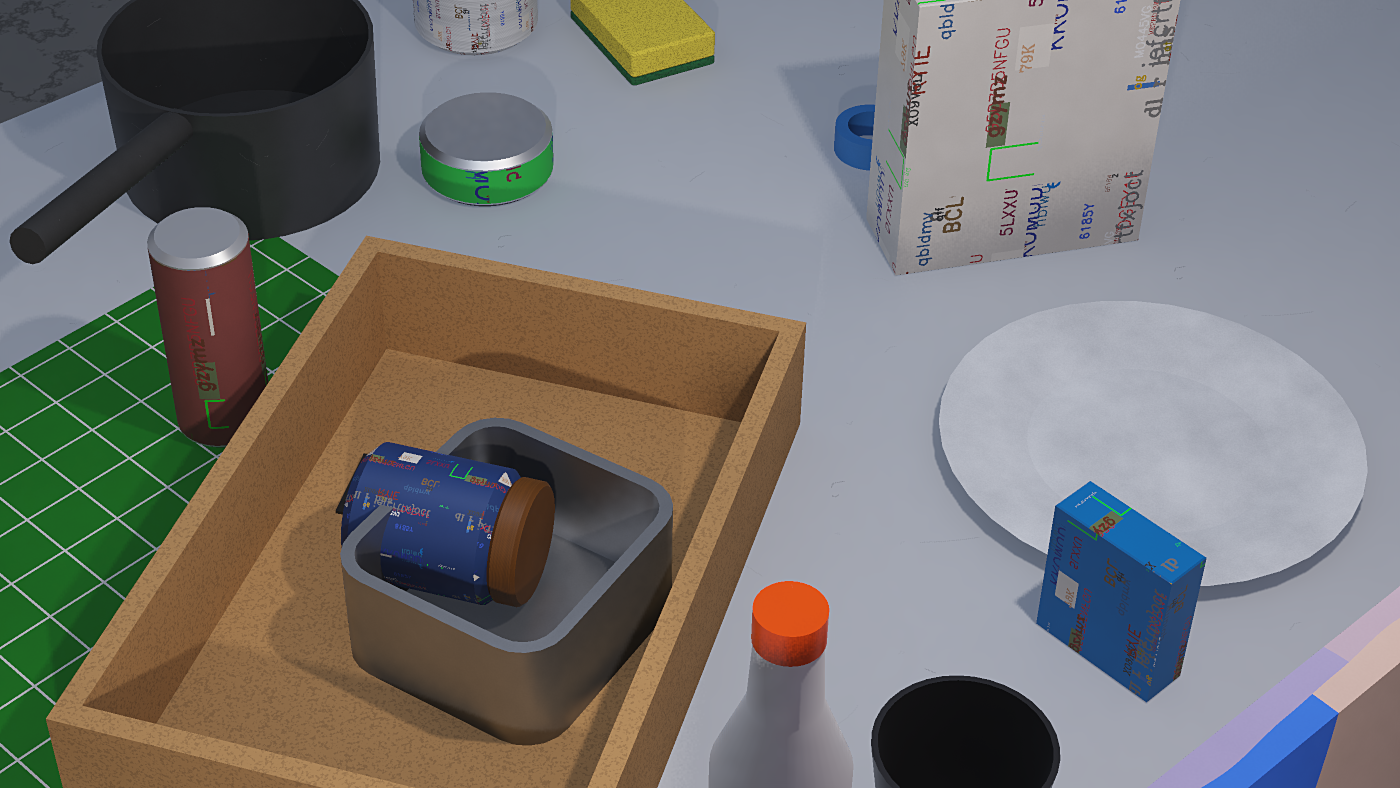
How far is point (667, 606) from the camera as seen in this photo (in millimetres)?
1131

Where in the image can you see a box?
(1119,590)

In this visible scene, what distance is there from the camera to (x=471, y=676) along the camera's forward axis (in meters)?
1.141

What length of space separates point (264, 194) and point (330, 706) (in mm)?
395

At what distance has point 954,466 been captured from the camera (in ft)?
4.262

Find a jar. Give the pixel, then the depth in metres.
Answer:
[454, 524], 1.180 metres

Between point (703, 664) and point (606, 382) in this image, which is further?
point (606, 382)

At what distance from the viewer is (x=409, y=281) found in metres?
1.344

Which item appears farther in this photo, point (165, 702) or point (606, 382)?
point (606, 382)

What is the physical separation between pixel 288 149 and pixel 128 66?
153 millimetres

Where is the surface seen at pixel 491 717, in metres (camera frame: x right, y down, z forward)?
(-0.102, 0.158, 1.153)

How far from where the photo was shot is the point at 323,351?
1285 millimetres

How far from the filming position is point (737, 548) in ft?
4.024

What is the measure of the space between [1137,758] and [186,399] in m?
0.546

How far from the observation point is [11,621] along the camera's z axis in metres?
1.218

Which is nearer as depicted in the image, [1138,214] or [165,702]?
[165,702]

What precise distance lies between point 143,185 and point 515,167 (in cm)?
23.1

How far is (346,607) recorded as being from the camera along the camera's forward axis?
1185 millimetres

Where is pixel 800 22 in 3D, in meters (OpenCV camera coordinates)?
(0.071, -0.263, 1.666)
